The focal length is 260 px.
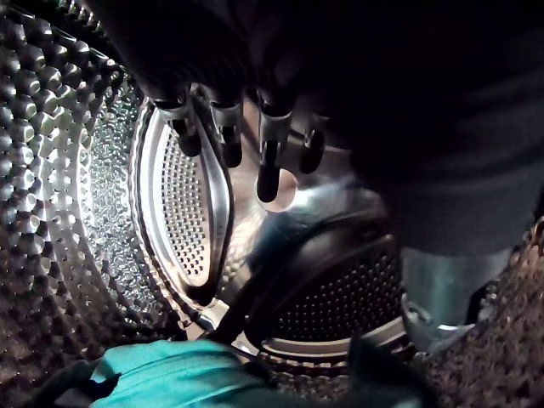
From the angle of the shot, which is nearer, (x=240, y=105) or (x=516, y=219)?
(x=516, y=219)

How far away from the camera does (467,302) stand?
0.09 metres

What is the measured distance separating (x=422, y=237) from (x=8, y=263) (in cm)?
38.8

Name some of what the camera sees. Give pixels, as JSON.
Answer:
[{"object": "teal cloth", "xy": [162, 374]}, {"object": "drum", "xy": [59, 171]}, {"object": "perforated lifter", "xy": [191, 212]}]

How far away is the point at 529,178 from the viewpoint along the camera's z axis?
0.188ft

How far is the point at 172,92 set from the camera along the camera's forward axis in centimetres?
9.0

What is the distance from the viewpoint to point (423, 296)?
0.10 m

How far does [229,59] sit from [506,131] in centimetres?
6.5

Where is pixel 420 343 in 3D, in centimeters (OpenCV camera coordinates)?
(6.3, 5.8, 11.3)

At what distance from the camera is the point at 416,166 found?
64 millimetres

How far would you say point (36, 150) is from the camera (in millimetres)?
298

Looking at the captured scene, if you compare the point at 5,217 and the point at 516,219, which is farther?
the point at 5,217

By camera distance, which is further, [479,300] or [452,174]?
[479,300]

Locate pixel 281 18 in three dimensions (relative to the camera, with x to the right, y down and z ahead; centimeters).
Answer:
(0.1, -3.8, 5.0)

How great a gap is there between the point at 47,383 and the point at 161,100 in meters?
0.15

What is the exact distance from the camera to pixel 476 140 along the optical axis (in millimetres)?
55

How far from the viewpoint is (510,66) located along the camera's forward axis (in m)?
0.04

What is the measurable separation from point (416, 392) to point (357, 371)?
0.100 ft
